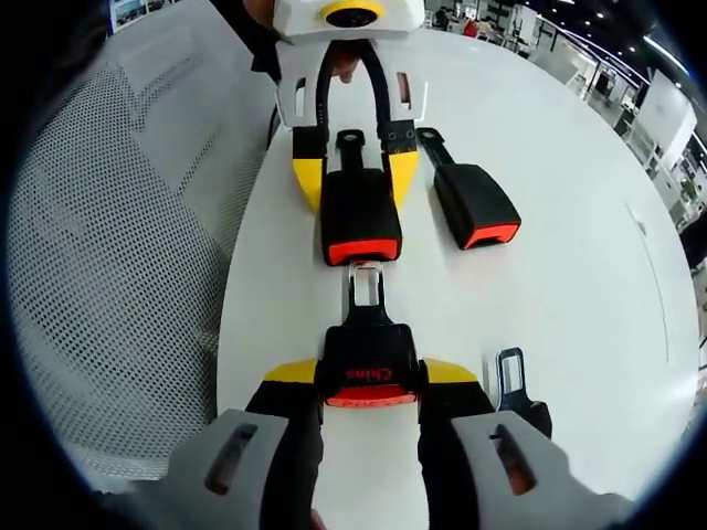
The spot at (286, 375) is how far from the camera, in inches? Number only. 3.5
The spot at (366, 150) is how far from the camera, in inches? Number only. 8.4
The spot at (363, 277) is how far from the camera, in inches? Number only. 5.9
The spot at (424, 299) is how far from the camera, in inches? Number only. 5.8
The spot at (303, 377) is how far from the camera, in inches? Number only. 3.5
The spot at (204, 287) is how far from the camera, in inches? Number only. 6.2
